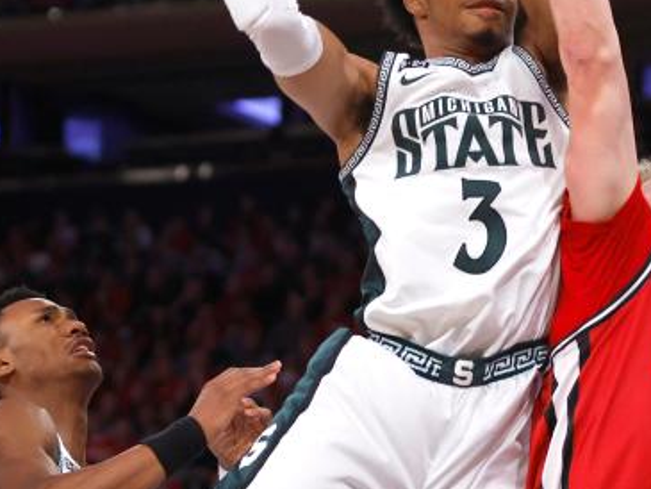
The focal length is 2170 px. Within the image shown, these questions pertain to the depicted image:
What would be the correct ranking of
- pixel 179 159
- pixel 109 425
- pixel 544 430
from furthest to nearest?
pixel 179 159 > pixel 109 425 > pixel 544 430

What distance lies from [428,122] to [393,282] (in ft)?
1.32

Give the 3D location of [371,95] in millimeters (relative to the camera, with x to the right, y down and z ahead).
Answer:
(110, -352, 5143)

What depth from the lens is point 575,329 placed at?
4.83 meters

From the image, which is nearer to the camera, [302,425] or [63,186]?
[302,425]

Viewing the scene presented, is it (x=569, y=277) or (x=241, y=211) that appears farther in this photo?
(x=241, y=211)

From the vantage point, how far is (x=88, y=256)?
21936 mm

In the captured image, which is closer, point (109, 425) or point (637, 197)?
point (637, 197)

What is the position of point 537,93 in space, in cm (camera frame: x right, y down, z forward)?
(50, -35, 507)

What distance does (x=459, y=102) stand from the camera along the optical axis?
197 inches

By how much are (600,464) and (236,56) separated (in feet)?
58.9

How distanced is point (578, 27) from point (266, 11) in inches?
27.3

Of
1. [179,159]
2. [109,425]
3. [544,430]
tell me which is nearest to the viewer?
[544,430]

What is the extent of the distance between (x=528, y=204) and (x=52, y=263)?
682 inches

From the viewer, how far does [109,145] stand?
24.7 m

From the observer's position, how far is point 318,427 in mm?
4756

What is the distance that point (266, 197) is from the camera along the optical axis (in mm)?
21932

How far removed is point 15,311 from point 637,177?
2.07 meters

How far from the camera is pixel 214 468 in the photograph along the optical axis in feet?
57.9

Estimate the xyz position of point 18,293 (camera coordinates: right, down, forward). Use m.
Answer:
(-0.89, 0.14, 6.36)

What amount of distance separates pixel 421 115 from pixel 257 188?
1705 cm

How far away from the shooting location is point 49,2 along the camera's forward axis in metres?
21.9

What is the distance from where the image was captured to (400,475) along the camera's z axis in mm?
4736
